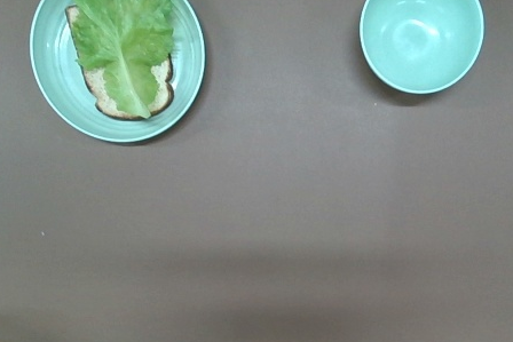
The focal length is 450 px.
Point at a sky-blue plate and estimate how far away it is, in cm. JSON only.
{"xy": [57, 72], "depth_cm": 52.0}
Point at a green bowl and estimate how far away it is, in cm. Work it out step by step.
Pixel: (421, 23)
Endpoints: (360, 28), (483, 28)
Size in the image = 483 - 360 = 123 px
Physical size ~ 13.4 cm
Depth = focal length * physical size / size in the image = 450 * 13.4 / 123 = 49.0 cm
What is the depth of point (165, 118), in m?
0.527
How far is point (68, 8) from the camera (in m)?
0.505
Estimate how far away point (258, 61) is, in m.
0.530
